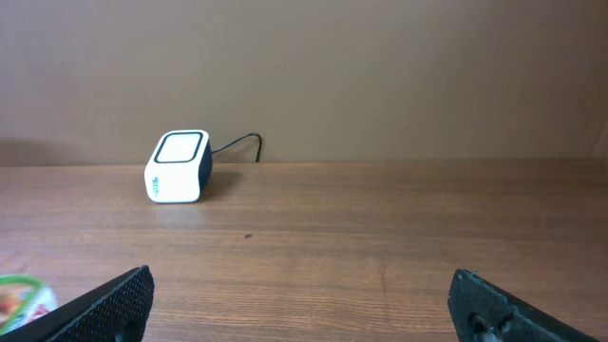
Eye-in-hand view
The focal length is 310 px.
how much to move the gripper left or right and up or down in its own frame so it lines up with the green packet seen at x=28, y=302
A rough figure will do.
In the gripper's own frame, pointing the fingers straight at the green packet seen at x=28, y=302 calls for a shift of 30 cm left and 20 cm down.
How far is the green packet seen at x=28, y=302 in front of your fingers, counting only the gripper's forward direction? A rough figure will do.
Approx. 17 cm.
